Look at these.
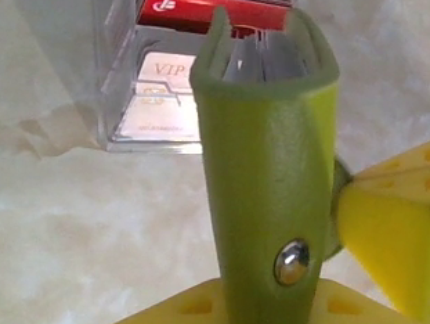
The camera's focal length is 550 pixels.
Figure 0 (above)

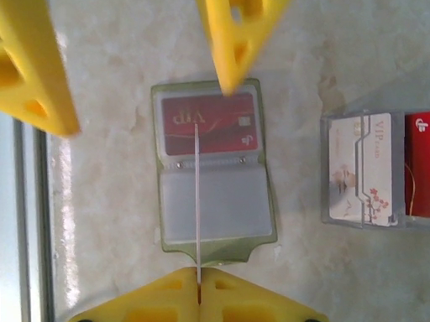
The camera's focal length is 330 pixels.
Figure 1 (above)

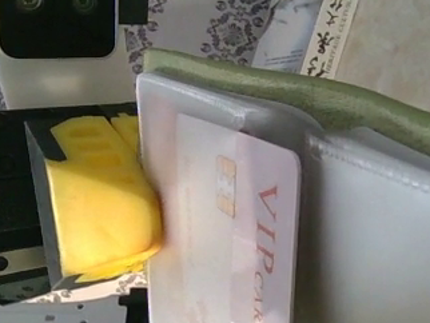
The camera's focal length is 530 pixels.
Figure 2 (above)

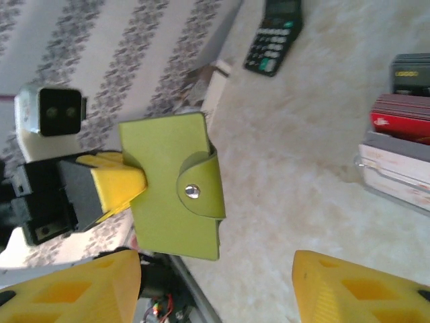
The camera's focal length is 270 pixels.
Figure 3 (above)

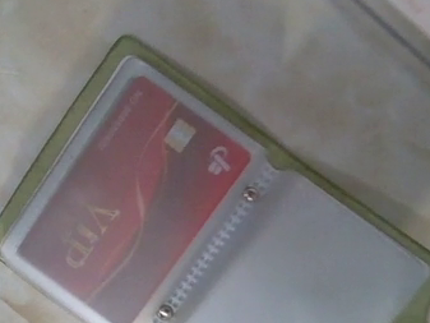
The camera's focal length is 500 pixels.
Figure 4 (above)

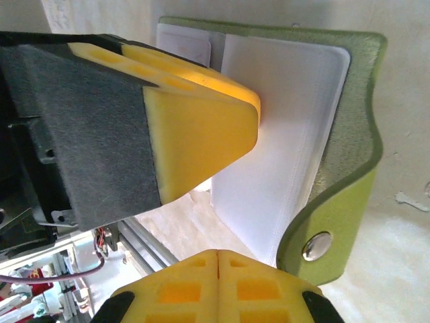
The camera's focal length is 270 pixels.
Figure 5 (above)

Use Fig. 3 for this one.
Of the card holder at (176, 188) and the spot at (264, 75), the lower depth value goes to the card holder at (176, 188).
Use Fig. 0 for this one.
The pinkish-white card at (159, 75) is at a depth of 27 cm.
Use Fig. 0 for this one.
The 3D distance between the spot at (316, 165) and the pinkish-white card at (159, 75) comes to 21 cm.
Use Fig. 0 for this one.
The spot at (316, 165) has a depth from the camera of 6 cm.
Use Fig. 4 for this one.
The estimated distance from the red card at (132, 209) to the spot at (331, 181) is 8 cm.
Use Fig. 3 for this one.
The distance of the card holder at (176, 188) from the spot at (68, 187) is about 9 cm.
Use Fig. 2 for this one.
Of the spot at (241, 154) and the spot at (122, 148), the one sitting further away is the spot at (122, 148).
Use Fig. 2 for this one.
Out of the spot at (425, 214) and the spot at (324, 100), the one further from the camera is the spot at (324, 100).
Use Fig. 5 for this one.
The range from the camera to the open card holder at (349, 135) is 10 cm.
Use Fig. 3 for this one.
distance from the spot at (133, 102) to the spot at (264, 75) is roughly 38 cm
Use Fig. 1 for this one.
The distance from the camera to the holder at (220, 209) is 30 cm.
